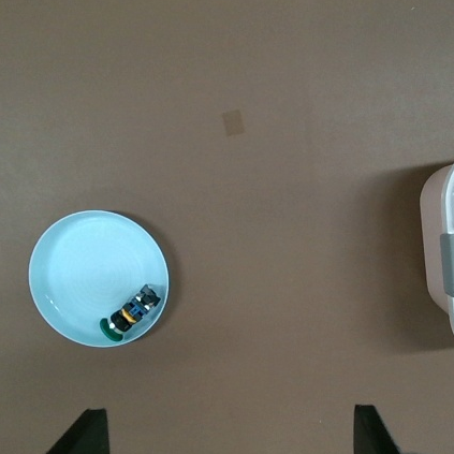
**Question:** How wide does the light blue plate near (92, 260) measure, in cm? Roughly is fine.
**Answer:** 19

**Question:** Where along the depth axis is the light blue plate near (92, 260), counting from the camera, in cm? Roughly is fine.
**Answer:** 56

